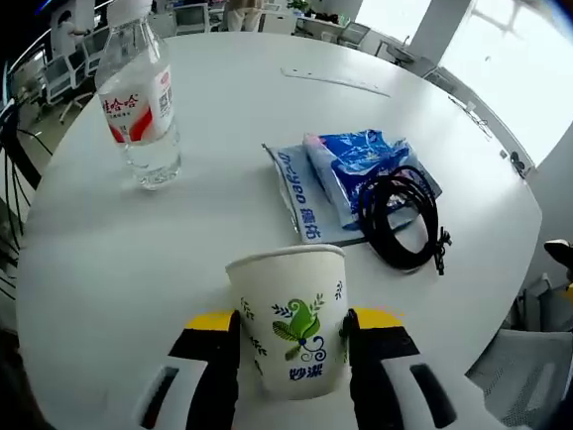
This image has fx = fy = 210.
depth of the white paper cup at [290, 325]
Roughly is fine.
8 cm

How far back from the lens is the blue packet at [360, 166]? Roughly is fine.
19 cm

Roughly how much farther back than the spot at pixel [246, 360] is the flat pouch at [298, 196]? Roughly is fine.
6 cm

